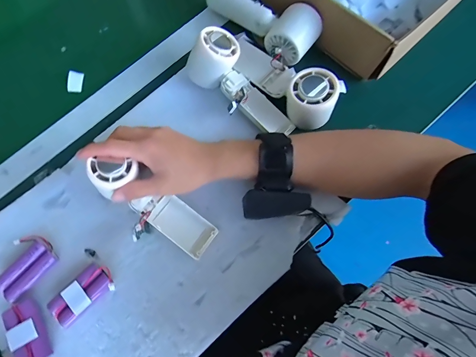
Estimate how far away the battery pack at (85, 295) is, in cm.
33.0
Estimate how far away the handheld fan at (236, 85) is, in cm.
37.7
